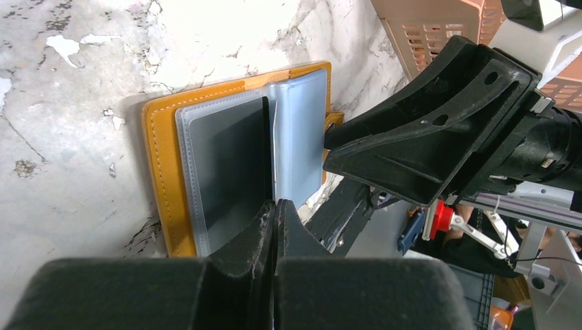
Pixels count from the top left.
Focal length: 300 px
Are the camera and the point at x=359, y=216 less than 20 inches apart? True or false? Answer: True.
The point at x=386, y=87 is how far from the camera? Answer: The point at x=386, y=87 has a depth from the camera of 14.5 inches.
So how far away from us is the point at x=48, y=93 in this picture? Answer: From the lens, the point at x=48, y=93 is about 3.5 inches away.
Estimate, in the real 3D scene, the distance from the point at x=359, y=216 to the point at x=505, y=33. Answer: In the real scene, the point at x=359, y=216 and the point at x=505, y=33 are separated by 10.2 inches, point to point.
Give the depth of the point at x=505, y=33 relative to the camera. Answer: The z-distance from the camera to the point at x=505, y=33 is 7.5 inches.
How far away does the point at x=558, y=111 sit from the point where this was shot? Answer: Relative to the camera, the point at x=558, y=111 sits at a depth of 7.9 inches.
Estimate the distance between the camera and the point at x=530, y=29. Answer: The camera sees the point at x=530, y=29 at a depth of 6.9 inches.
